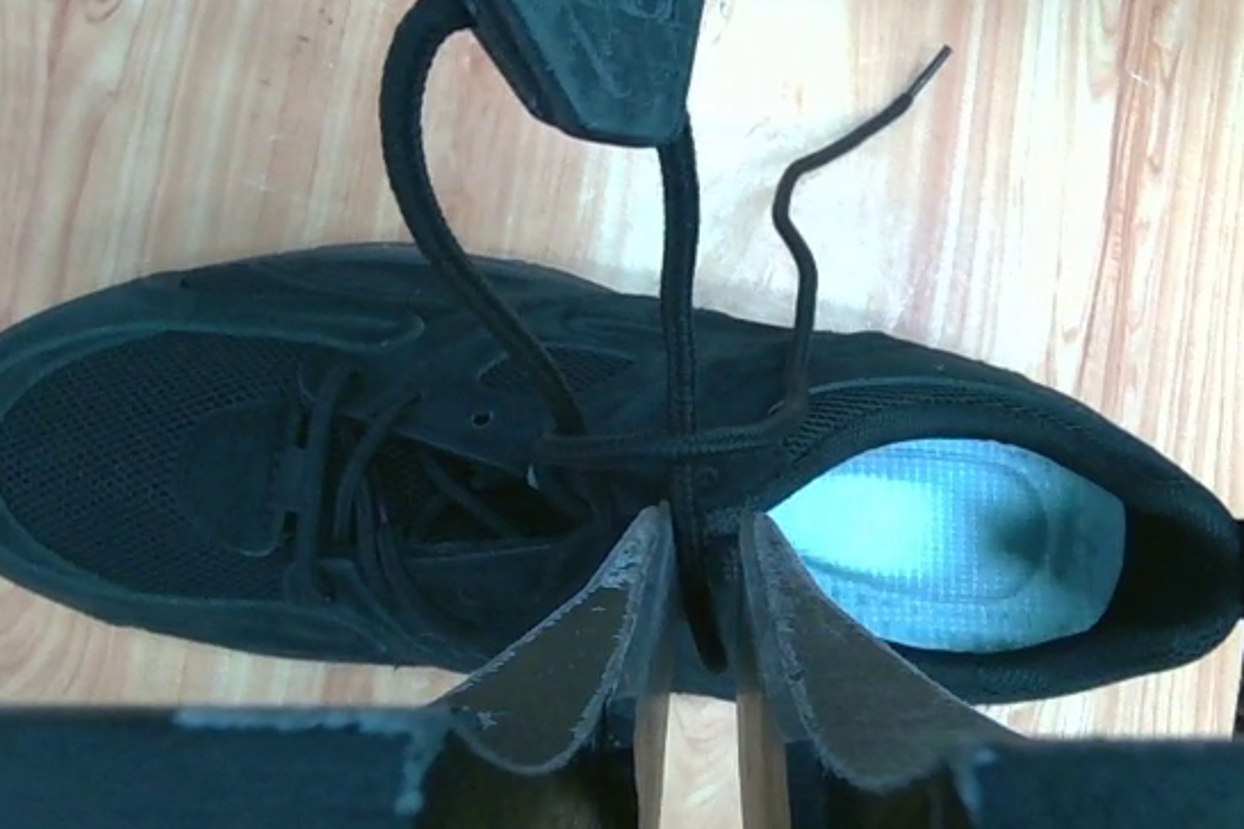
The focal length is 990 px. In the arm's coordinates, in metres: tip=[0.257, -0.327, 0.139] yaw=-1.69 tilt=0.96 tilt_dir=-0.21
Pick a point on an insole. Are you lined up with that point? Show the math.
Insole: at (955, 536)
Where the gripper would land if it went straight down: (647, 505)
Gap right in the picture ~ 0.072 m
Gap up in the picture ~ -0.005 m
Picture right, in the arm's axes = (cos(yaw), sin(yaw)) = (cos(-1.69), sin(-1.69)) = (-0.119, -0.993)
Picture up, in the arm's axes = (-sin(yaw), cos(yaw)) = (0.993, -0.119)
Move = gap right * picture right + gap up * picture up = 0.072 * (-0.119, -0.993) + (-0.005) * (0.993, -0.119) = (-0.014, -0.071) m
Target = tip + move = (0.257, -0.327) + (-0.014, -0.071) = (0.243, -0.398) m
Length of the move = sqrt((-0.014)**2 + (-0.071)**2) = 0.072 m
Lined up (within 0.02 m)? 0.072 >= 0.02, so no
